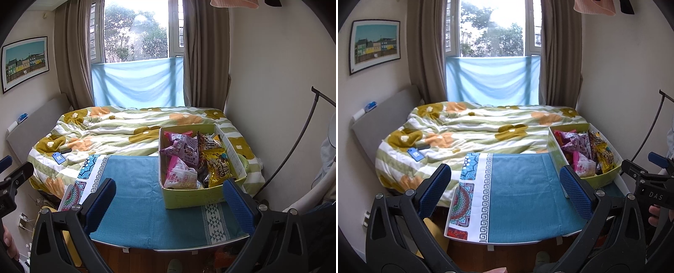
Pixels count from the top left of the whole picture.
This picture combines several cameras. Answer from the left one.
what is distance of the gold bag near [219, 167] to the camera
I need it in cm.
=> approx. 31.1 centimeters
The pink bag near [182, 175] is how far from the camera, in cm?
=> approx. 31.1 centimeters
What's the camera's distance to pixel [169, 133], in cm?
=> approx. 48.6 centimeters
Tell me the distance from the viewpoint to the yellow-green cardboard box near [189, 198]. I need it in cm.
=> approx. 31.3 centimeters
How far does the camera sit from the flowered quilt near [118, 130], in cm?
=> approx. 103.5 centimeters
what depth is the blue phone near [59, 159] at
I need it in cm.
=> approx. 73.6 centimeters
